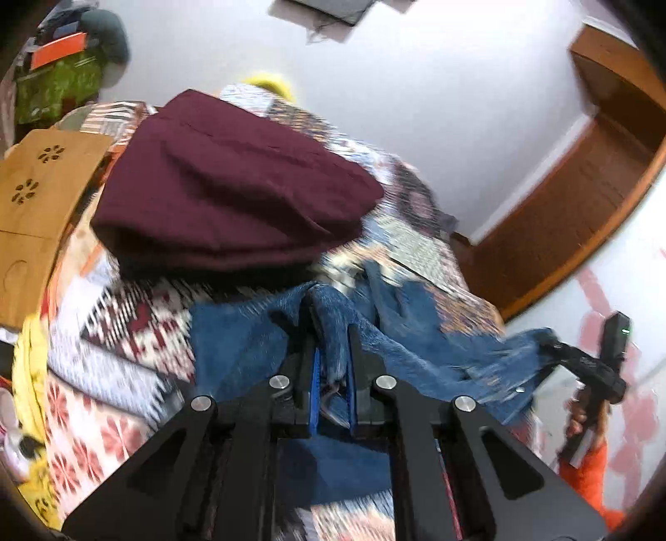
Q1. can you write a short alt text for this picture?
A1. a robot gripper holds some blue denim over a bed with a patchwork cover.

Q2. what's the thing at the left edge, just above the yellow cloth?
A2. a brown cardboard-like piece with paw prints

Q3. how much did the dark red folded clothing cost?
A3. i can't tell what it cost from a photo.

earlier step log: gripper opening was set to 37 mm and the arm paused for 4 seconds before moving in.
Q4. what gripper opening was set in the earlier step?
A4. it was set to 37 mm.

Q5. How far from the camera would you say the point at (160, 346) is? Use a full sentence.
A5. The point at (160, 346) sits 18.9 centimeters from the camera.

